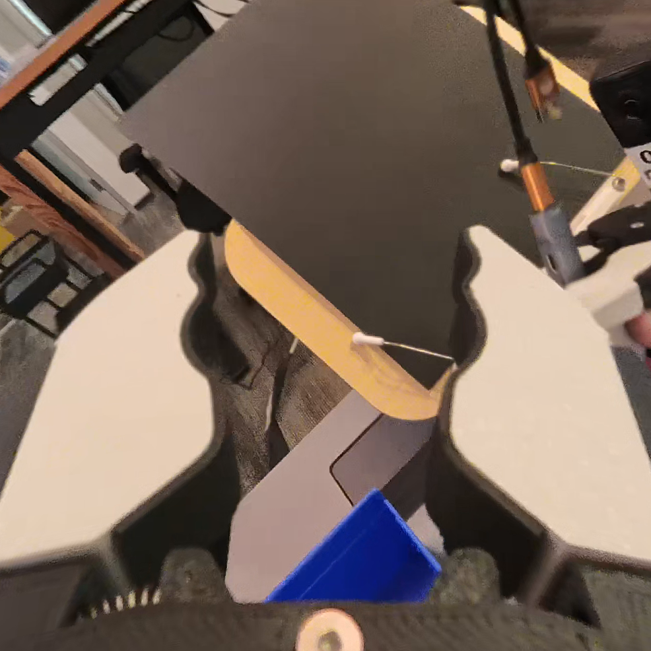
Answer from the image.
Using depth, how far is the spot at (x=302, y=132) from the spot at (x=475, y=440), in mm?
436mm

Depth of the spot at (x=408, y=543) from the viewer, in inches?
20.6in

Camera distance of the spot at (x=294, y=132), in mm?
466mm

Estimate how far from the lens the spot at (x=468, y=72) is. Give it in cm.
45.8cm

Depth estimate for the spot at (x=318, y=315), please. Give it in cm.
43.0cm

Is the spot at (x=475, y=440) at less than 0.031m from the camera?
no

